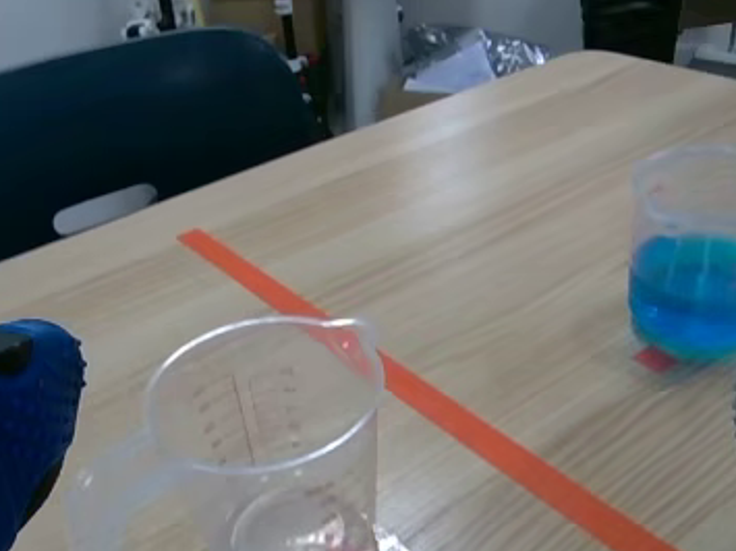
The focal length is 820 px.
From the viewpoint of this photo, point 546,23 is 2782 mm away.
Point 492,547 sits 342 mm from the camera.
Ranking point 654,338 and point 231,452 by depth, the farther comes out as point 654,338.
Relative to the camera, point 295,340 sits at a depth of 348 mm.
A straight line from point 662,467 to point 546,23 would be 2605 mm long.
